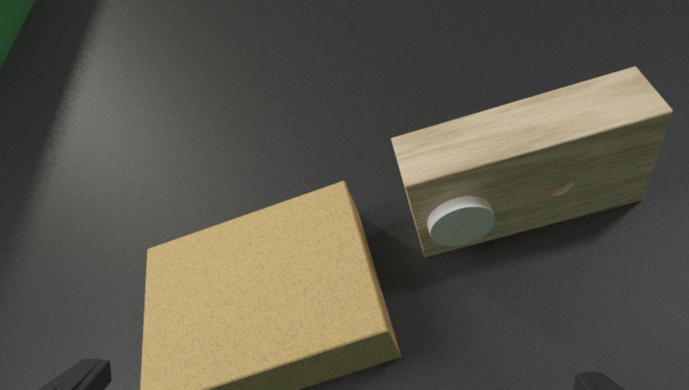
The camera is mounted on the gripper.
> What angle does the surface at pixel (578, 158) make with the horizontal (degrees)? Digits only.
90
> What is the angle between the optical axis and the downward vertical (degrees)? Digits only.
40
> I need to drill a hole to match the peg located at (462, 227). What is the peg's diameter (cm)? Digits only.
3
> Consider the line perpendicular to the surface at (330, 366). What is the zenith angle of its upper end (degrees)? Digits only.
90
